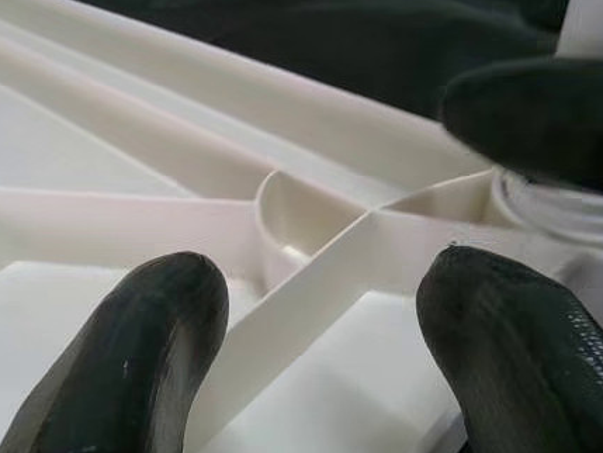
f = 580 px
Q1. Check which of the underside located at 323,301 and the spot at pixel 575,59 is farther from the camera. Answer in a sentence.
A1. From the camera's viewpoint, the farther of the underside located at 323,301 and the spot at pixel 575,59 is the underside located at 323,301.

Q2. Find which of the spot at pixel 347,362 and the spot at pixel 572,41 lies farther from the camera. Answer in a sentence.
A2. Of the spot at pixel 347,362 and the spot at pixel 572,41, the one with the larger depth is the spot at pixel 347,362.

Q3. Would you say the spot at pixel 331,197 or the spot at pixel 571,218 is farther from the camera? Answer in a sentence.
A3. Comparing the spot at pixel 331,197 with the spot at pixel 571,218, the object at greater depth is the spot at pixel 331,197.

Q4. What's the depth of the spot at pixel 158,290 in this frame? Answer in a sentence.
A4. The spot at pixel 158,290 has a depth from the camera of 7.9 cm.

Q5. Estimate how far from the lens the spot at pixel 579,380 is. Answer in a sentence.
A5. The range from the camera to the spot at pixel 579,380 is 6.2 cm.

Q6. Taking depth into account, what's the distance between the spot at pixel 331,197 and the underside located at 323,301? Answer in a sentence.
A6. Between the spot at pixel 331,197 and the underside located at 323,301, the distance is 3.2 cm.

